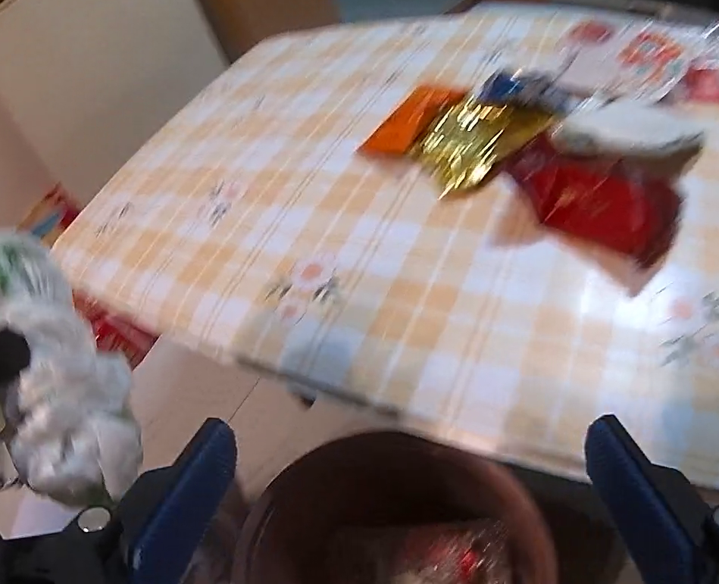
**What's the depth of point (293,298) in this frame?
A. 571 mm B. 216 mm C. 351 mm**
C. 351 mm

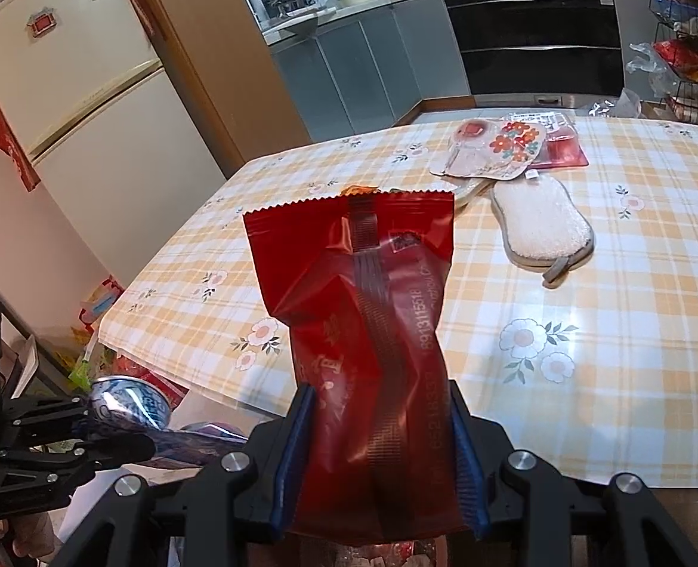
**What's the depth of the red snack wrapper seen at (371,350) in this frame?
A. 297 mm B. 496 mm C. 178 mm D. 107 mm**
D. 107 mm

